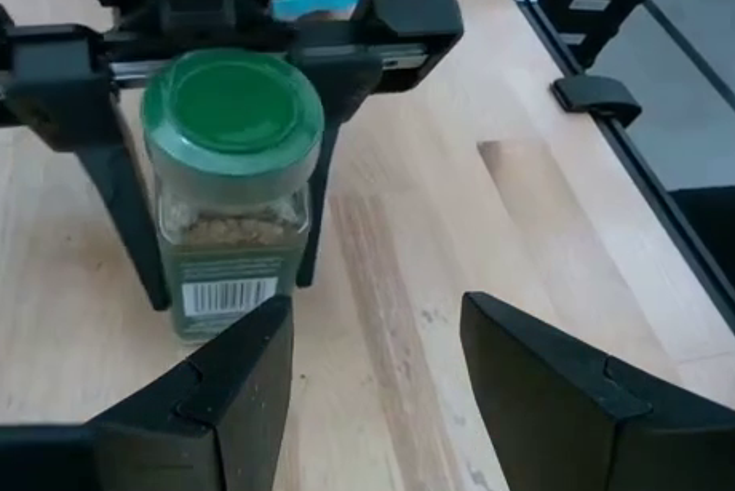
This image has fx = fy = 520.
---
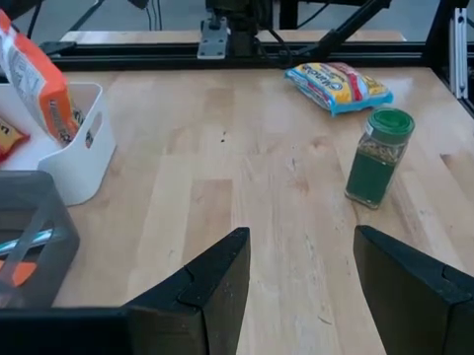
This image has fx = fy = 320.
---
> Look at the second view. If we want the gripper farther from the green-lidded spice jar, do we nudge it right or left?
left
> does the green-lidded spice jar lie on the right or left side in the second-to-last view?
left
